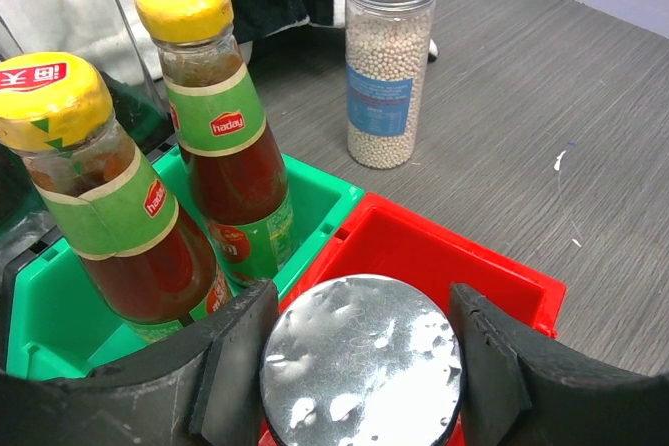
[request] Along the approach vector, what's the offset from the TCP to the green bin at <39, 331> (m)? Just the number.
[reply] 0.027
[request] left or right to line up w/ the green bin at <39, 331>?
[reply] left
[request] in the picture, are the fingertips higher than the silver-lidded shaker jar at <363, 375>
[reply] yes
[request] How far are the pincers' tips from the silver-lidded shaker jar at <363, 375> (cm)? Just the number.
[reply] 4.7
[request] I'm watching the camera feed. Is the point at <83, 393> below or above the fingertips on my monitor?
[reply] below
